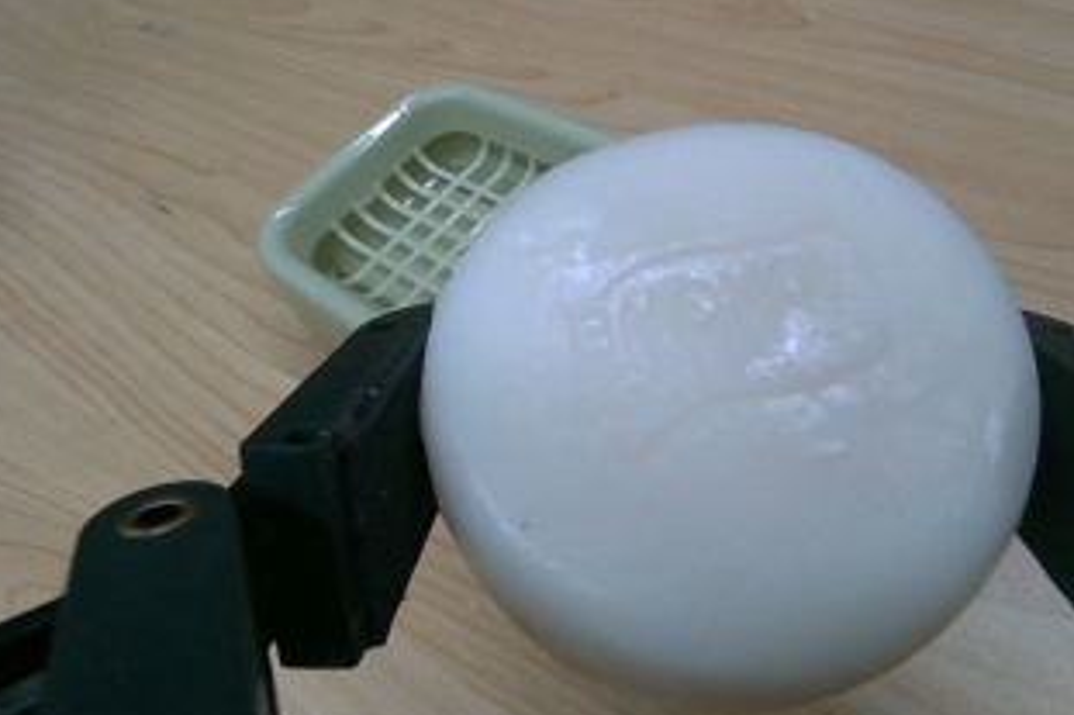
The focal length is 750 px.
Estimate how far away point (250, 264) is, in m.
0.247
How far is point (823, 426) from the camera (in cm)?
7.2
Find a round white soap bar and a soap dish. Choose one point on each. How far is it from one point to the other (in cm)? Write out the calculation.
Round white soap bar: at (733, 409), depth ~ 7.2 cm
Soap dish: at (367, 233), depth ~ 22.4 cm
Offset in the image plane ~ 9.9 cm
Depth offset = 22.4 - 7.2 = 15.2 cm
Total distance = sqrt(offset in the image plane**2 + depth offset**2) = sqrt(9.9**2 + 15.2**2) = 18.1 cm
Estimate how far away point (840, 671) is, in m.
0.068
